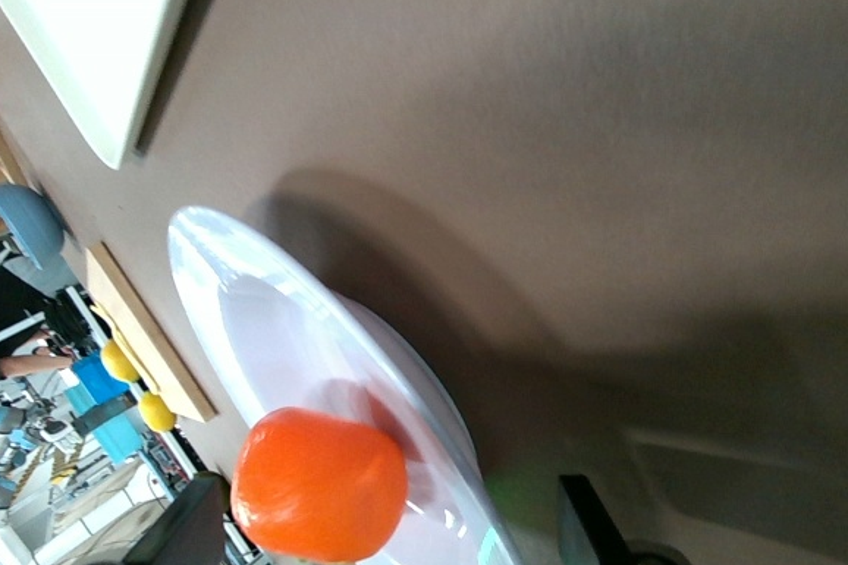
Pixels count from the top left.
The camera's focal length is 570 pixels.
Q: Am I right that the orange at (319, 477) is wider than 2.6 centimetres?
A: Yes
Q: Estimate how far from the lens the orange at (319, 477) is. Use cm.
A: It's roughly 19.7 centimetres from the lens.
